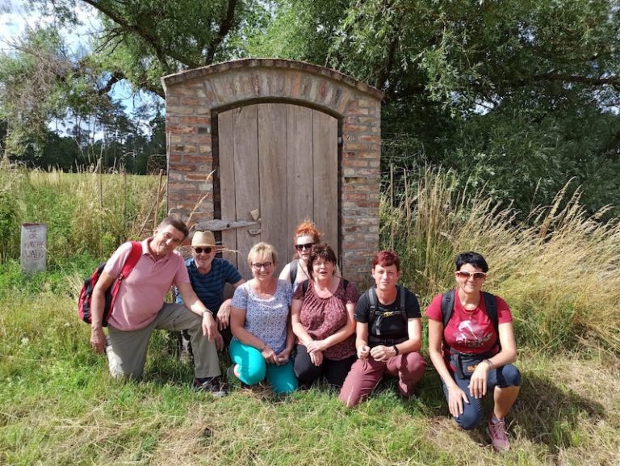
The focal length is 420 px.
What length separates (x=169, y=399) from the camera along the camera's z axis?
9.32ft

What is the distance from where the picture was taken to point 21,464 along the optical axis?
2225mm

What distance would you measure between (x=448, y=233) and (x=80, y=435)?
12.7ft

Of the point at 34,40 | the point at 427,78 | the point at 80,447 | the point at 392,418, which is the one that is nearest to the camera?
the point at 80,447

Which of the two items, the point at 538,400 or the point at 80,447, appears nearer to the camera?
the point at 80,447

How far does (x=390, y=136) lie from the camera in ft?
22.4

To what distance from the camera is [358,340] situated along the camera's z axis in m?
2.98

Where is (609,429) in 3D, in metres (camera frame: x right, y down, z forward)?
(1.99, 1.30, 2.80)

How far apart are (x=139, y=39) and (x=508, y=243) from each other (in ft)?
27.5

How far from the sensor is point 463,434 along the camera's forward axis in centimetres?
271

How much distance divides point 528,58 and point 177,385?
266 inches

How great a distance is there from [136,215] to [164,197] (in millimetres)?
448

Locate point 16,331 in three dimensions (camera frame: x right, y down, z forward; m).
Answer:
(-2.36, 0.79, 3.40)

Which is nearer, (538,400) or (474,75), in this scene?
(538,400)

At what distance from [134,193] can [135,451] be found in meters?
4.31

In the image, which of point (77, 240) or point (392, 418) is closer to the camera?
point (392, 418)

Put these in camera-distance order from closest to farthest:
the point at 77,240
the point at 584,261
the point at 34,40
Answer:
the point at 584,261
the point at 77,240
the point at 34,40

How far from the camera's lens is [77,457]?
7.58 feet

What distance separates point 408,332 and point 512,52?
5.50m

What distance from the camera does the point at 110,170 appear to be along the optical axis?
6660mm

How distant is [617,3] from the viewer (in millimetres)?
6145

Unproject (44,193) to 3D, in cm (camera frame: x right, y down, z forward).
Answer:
(-378, -56, 602)

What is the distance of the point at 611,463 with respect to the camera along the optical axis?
2.52 m
